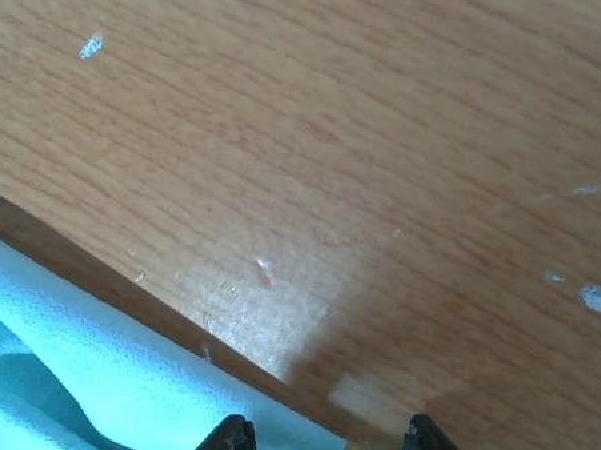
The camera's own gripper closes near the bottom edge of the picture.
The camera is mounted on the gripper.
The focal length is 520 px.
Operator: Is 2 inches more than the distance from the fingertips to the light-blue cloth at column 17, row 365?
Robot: No.
